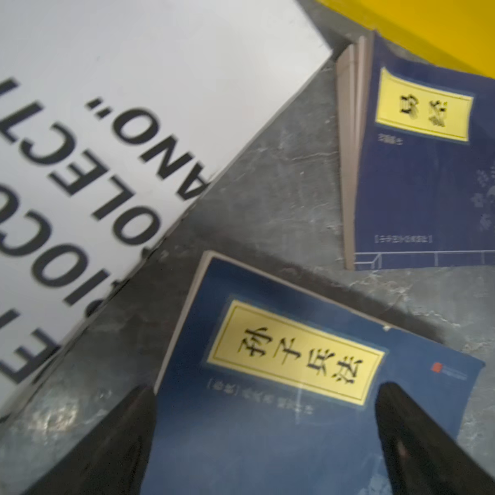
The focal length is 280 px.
Q: Left or right: which way does the yellow label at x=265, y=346 travel to reach the white book in this shot?
A: left
Q: Quick one: is the yellow label farther from the lens than the white book, or closer?
A: farther
Q: Is the yellow label over 7 centimetres across? (Y/N)
A: N
